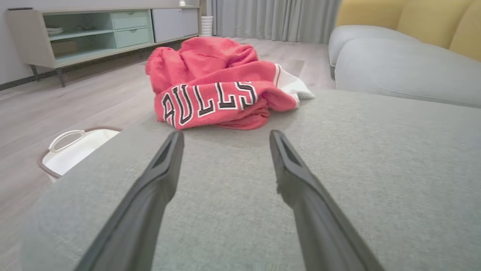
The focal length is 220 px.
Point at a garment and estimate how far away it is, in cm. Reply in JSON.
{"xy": [218, 88], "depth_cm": 29.6}
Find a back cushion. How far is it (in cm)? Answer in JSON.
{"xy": [432, 14], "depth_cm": 151.9}
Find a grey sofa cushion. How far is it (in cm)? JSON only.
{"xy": [395, 68], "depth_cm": 70.6}
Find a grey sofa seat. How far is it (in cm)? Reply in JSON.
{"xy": [406, 157], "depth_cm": 24.6}
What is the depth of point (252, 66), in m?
0.326
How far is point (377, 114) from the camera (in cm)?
34.2
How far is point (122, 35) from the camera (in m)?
1.880
